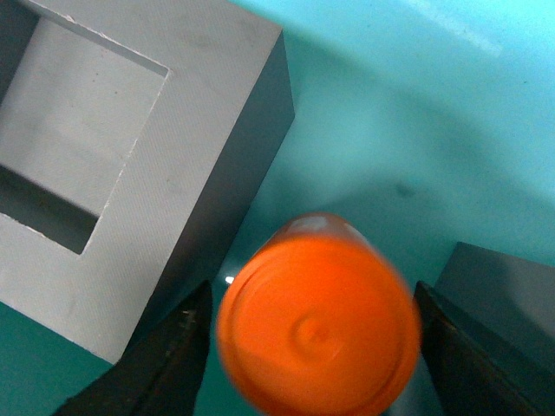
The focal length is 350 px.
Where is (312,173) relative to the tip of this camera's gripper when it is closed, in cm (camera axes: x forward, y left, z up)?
(5.5, -0.8, 4.0)

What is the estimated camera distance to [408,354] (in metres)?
0.077

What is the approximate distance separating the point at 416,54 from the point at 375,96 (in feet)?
0.083

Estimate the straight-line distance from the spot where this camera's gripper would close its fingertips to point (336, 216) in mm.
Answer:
58

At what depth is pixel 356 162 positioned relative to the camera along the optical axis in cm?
15.4

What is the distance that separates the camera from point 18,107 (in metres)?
0.098

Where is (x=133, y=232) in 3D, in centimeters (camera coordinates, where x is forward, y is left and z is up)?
(8.1, 3.4, -0.5)

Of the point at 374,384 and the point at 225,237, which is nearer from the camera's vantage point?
the point at 374,384

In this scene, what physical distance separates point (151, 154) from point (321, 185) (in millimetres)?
89

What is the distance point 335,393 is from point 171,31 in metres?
0.091

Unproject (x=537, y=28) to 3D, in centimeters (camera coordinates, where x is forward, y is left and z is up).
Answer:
(14.6, -11.1, 7.9)

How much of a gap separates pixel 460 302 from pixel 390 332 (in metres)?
0.061

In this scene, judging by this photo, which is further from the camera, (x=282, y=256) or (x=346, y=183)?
(x=346, y=183)

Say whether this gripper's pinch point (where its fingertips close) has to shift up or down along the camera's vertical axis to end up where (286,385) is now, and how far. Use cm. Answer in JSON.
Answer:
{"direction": "down", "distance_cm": 1.7}

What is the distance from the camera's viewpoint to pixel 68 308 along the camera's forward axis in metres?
0.083

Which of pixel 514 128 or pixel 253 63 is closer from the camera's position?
pixel 253 63

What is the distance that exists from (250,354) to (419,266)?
3.97 inches

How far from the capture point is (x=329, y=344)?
0.254 feet

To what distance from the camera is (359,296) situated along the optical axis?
2.99 inches

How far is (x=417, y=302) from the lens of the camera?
0.319 feet

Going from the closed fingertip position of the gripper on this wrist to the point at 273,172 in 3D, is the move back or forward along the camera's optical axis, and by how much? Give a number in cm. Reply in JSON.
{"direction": "forward", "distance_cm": 5.6}

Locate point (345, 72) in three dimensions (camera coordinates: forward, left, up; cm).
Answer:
(15.3, -3.0, 6.2)

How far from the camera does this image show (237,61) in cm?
7.9

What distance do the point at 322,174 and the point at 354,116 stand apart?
0.029 metres

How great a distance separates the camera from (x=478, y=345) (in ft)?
0.237
